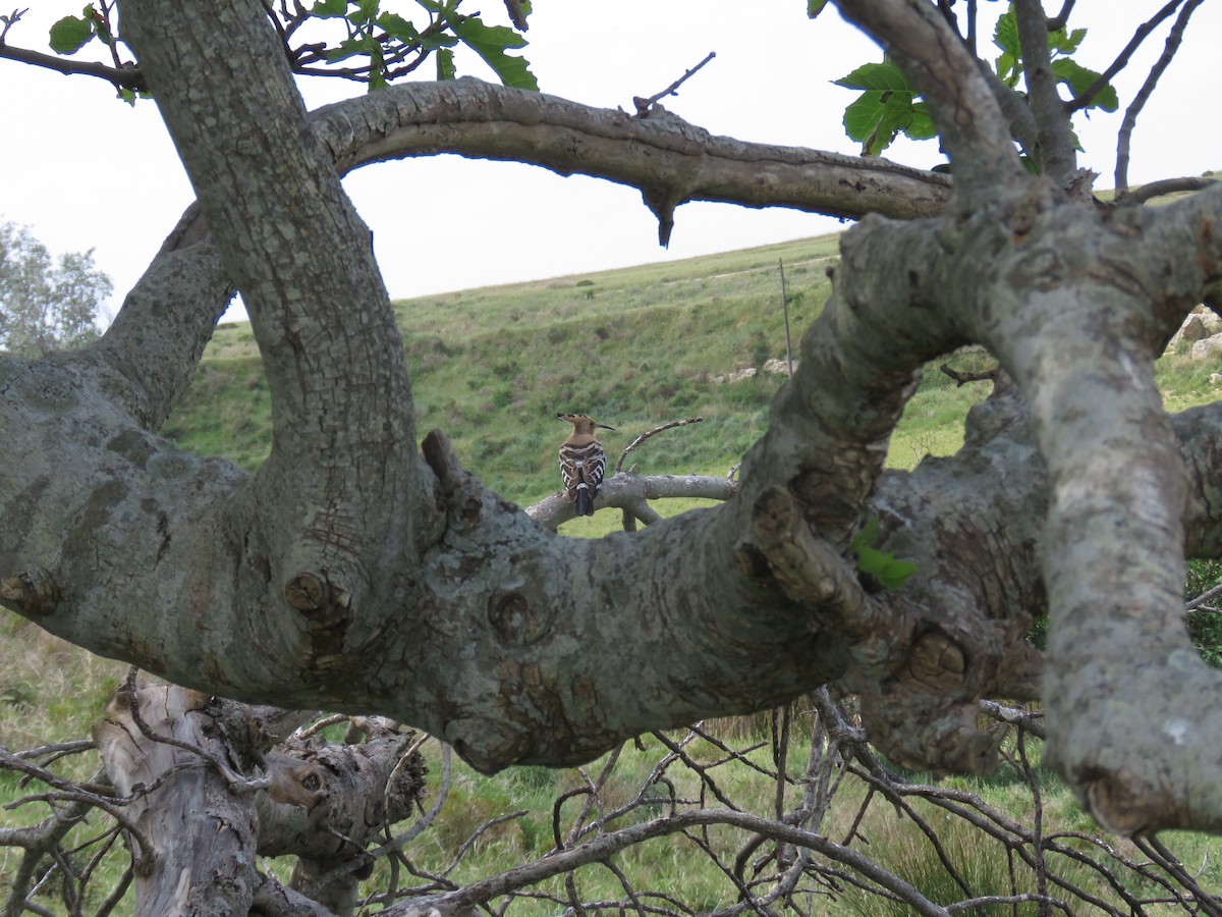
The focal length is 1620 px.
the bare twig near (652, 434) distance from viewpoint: 3.58 metres.
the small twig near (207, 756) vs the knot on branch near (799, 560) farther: The small twig.
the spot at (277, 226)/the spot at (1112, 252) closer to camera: The spot at (1112, 252).
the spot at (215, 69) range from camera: 1.93 metres.
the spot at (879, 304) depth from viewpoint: 1.75 metres.
